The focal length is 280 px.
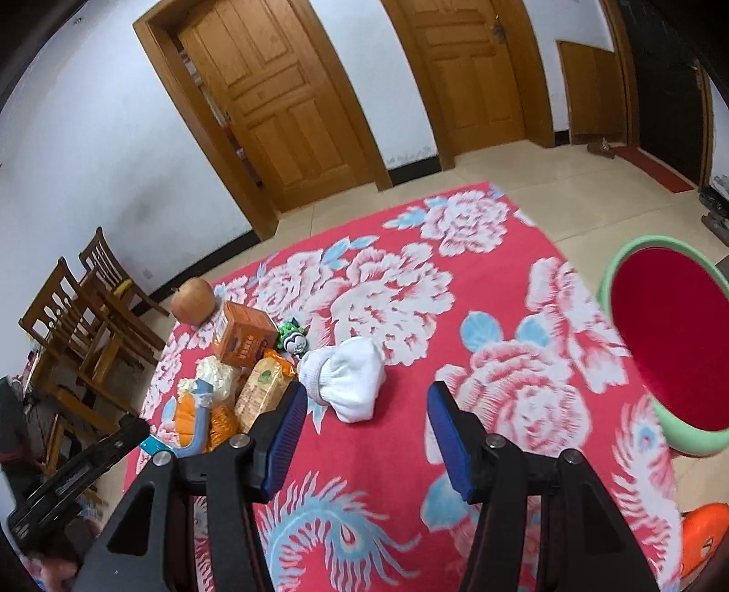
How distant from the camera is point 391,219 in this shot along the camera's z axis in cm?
35.2

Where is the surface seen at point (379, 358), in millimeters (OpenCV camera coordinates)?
(9, 26, 174)

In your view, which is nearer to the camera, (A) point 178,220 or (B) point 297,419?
(B) point 297,419

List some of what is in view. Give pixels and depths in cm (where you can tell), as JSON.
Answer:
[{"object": "snack packet", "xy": [264, 394], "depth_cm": 20.4}, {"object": "red bin", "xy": [675, 342]}]

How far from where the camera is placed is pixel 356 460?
0.172 m

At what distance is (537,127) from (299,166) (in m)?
1.824

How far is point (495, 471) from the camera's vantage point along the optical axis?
6.4 cm

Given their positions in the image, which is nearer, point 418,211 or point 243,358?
point 243,358

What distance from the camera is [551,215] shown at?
3.371ft

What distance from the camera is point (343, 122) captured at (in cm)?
149.6

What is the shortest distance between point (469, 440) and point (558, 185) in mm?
1682

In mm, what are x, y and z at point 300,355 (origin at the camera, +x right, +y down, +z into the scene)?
(-59, 35, 249)

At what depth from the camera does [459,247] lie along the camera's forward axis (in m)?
0.271

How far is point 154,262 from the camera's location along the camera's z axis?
5.813 ft

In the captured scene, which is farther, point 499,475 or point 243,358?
point 243,358

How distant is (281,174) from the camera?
1.813m

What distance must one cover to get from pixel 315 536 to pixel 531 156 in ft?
6.995

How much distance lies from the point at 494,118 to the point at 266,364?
88.58 inches
